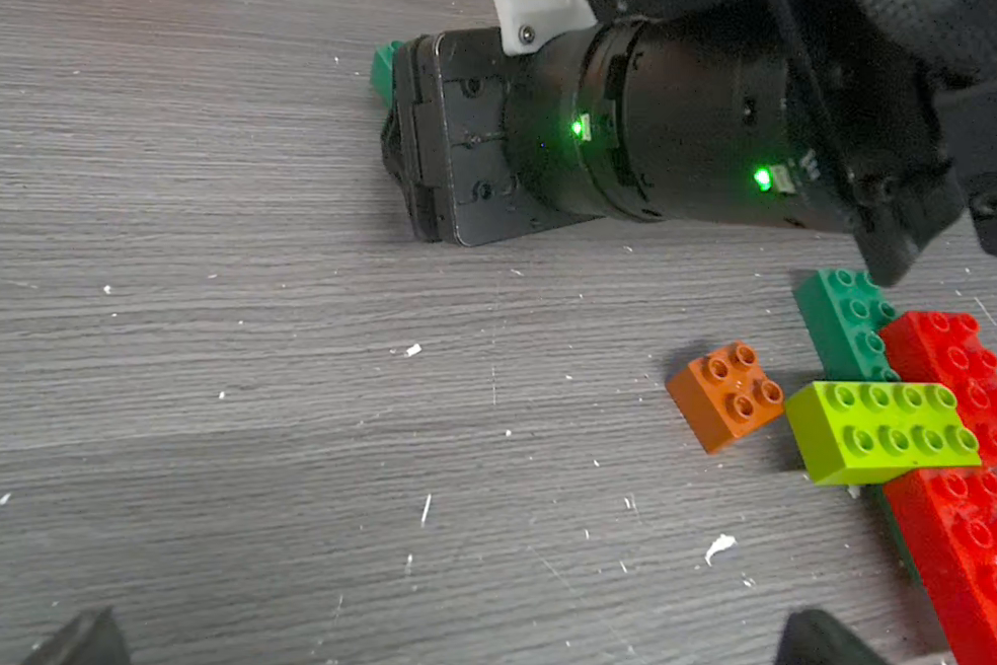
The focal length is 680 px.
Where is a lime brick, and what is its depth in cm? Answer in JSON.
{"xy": [869, 430], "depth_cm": 25.3}
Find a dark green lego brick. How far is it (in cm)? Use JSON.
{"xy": [842, 303], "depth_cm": 31.3}
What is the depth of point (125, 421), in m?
0.225
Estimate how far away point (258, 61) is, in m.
0.329
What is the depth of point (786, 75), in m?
0.135
